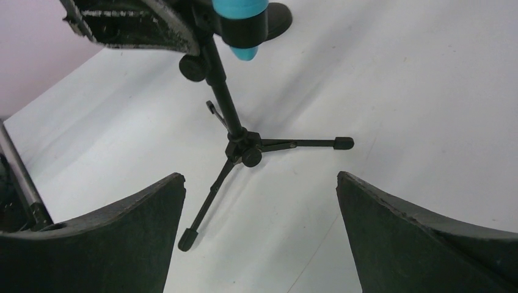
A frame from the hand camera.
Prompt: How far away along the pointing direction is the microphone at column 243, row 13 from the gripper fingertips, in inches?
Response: 2.4 inches

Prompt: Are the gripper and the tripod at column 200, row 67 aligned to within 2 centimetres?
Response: No

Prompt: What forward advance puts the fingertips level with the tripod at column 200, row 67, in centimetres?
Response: 8.7 centimetres

